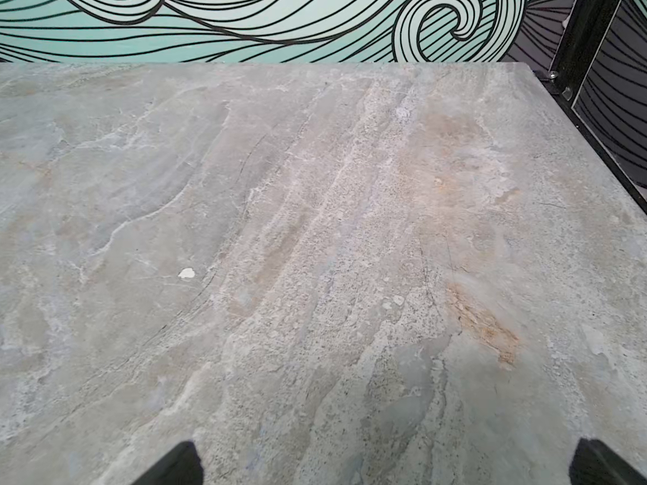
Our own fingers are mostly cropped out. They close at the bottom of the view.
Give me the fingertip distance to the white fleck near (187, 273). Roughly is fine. Approx. 17 centimetres
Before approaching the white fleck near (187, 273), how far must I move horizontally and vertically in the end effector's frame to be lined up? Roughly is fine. Left by 11 centimetres, down by 2 centimetres
